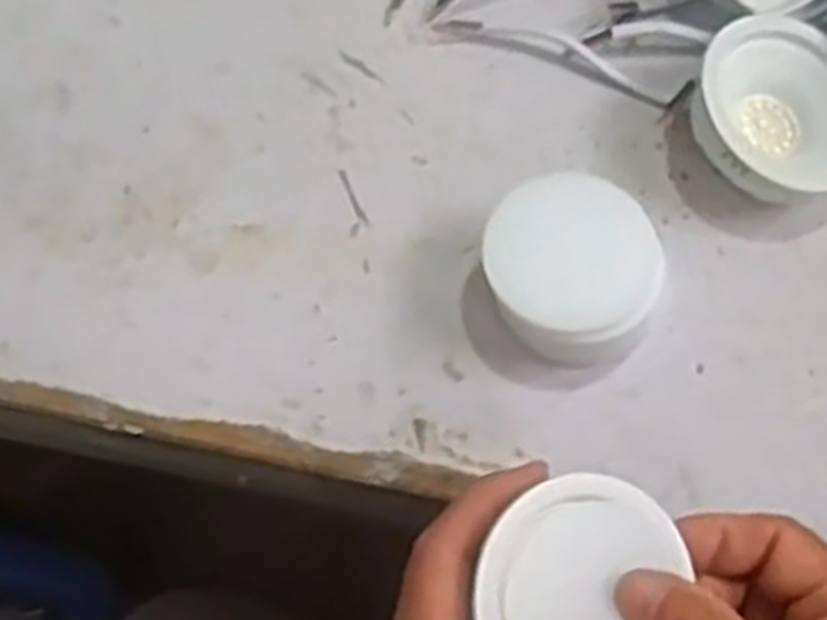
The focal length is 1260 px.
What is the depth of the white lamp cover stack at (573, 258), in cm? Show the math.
Edges: (573, 172), (573, 366)
Actual size ≈ 6.9 cm
Apparent size = 366 − 172 = 194 px
Distance = focal length × actual size / apparent size = 1260 × 6.9 / 194 = 44.8 cm
